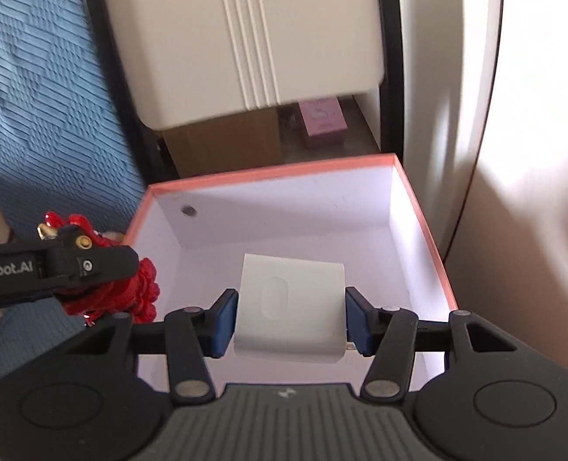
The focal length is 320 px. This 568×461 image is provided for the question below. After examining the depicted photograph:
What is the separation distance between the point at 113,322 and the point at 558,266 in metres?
0.374

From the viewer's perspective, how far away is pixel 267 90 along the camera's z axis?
13.31 inches

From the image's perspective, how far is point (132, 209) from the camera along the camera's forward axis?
436 mm

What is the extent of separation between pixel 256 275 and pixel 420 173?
574 mm

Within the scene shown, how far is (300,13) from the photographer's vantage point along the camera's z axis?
0.283m

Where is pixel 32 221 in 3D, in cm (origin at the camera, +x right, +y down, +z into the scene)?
(-45.9, -0.9, 46.0)

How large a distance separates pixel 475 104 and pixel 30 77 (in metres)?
0.583

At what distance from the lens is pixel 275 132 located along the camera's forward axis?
1.058 metres

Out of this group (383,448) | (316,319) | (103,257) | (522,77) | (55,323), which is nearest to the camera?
(383,448)

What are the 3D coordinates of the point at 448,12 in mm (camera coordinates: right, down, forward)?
(226, -294, 326)

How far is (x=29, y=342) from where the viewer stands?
36.3cm

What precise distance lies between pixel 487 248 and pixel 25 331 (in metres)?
0.716

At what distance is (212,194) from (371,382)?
1.147ft

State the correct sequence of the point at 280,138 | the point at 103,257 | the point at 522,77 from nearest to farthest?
1. the point at 103,257
2. the point at 522,77
3. the point at 280,138

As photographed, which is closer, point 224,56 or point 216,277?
point 224,56

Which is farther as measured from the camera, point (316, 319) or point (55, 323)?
point (55, 323)

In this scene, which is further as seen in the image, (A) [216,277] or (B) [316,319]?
(A) [216,277]

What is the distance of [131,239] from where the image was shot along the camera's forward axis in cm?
32.5

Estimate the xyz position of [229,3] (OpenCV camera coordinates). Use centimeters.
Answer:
(-5.7, -23.3, 27.1)

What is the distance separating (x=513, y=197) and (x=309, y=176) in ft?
0.826

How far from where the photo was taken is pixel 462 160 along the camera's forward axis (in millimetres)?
411

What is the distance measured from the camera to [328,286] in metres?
0.125

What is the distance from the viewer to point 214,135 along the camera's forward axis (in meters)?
1.026
